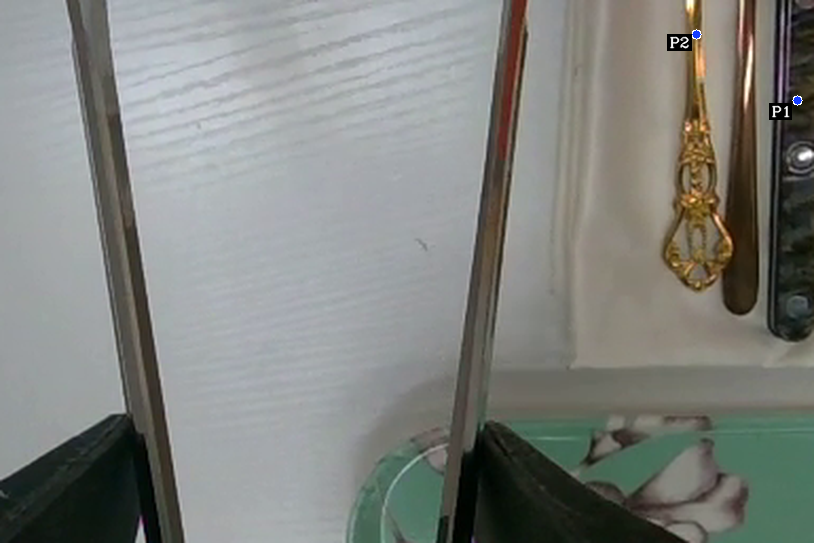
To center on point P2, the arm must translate right.
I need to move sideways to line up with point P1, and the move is 146 mm right.
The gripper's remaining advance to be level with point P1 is 135 mm.
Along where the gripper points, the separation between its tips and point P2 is 150 mm.
